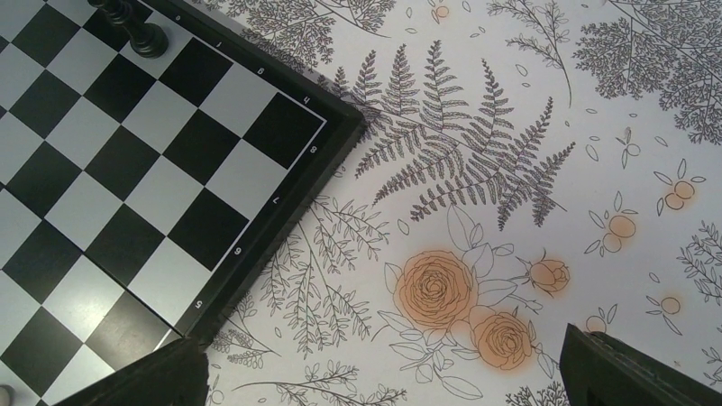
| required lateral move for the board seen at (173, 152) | Left. |
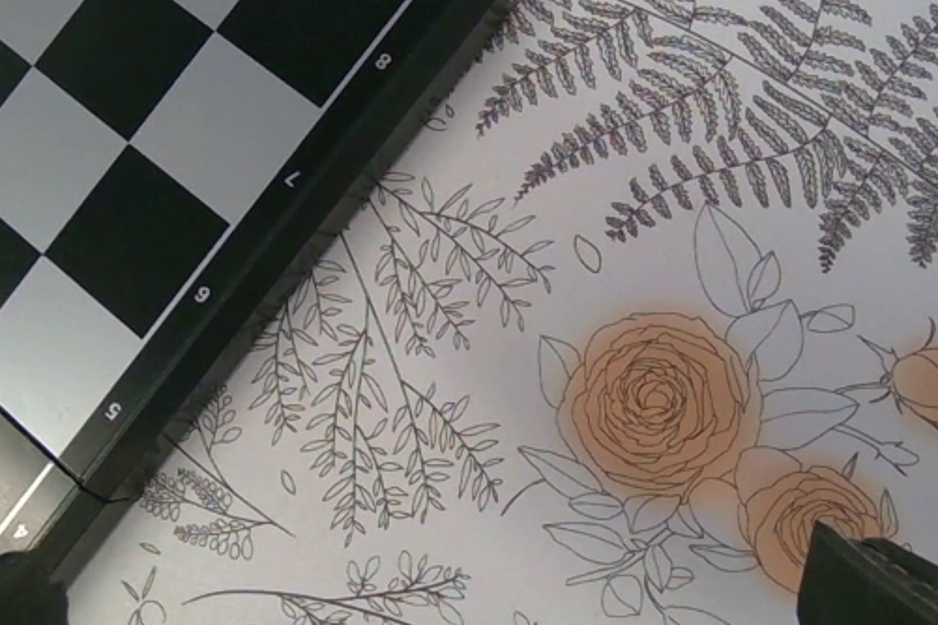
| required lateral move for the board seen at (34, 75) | Left. |
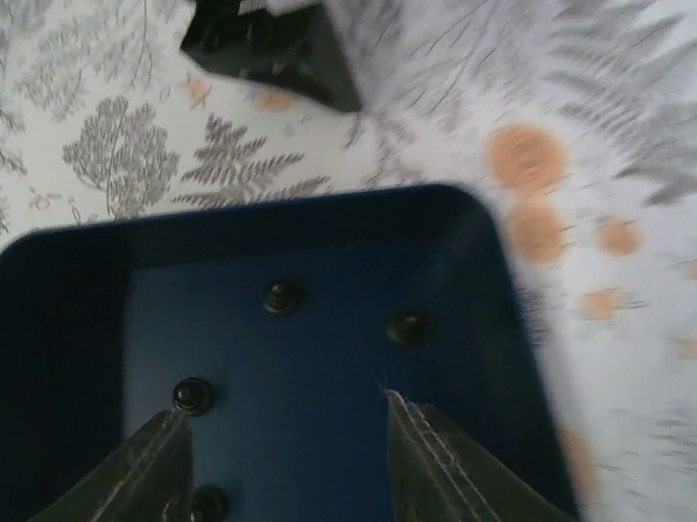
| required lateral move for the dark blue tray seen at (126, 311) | Left. |
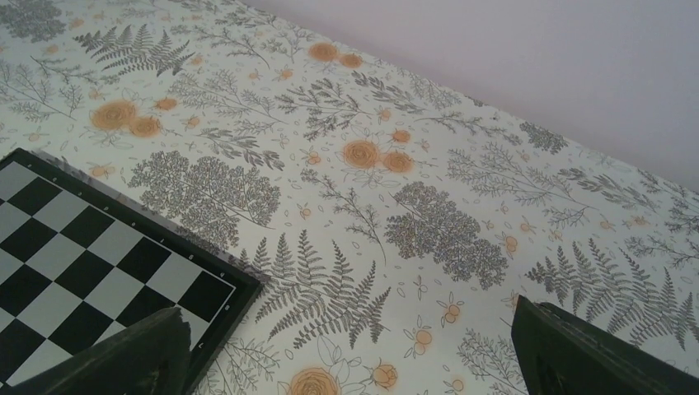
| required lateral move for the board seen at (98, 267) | Left. |
